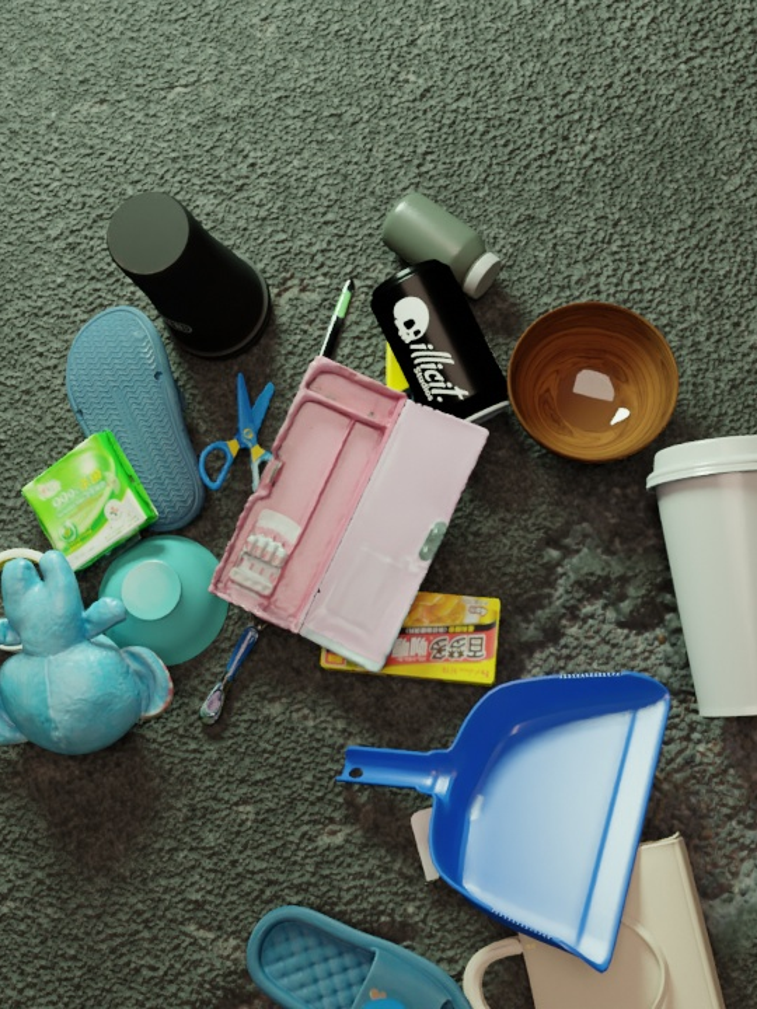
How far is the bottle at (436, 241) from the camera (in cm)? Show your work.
Edge pixels: (388, 213), (495, 277)
Physical span parallel to the image plane ≈ 11.7 cm
Apparent span = √((495 − 388)² + (277 − 213)²) = 125 px
Focal length ≈ 1290 px
Depth = focal length × physical span ÷ apparent span = 1290 × 11.7 ÷ 125 = 120.7 cm
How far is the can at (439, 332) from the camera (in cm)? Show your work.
Edge pixels: (403, 268), (476, 423)
Physical span parallel to the image plane ≈ 15.4 cm
Apparent span = √((476 − 403)² + (423 − 268)²) = 171 px
Depth = focal length × physical span ÷ apparent span = 1290 × 15.4 ÷ 171 = 116.2 cm
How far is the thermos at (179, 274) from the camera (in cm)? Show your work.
Edge pixels: (130, 196), (248, 349)
Physical span parallel to the image plane ≈ 17.0 cm
Apparent span = √((248 − 130)² + (349 − 196)²) = 193 px
Depth = focal length × physical span ÷ apparent span = 1290 × 17.0 ÷ 193 = 113.6 cm
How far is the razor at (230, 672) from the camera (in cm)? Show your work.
Edge pixels: (254, 622), (204, 723)
Physical span parallel to the image plane ≈ 10.1 cm
Apparent span = √((254 − 204)² + (723 − 622)²) = 113 px
Depth = focal length × physical span ÷ apparent span = 1290 × 10.1 ÷ 113 = 115.3 cm
